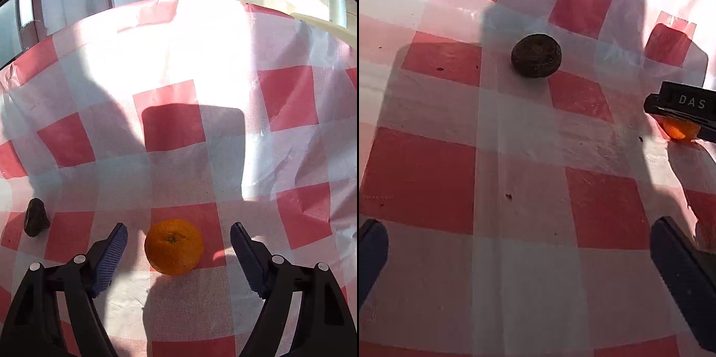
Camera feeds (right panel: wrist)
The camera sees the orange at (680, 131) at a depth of 0.26 meters.
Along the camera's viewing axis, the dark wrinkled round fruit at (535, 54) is 0.24 meters out.
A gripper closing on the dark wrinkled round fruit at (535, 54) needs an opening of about 0.04 meters.
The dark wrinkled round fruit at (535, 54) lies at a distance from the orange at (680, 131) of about 0.15 meters.
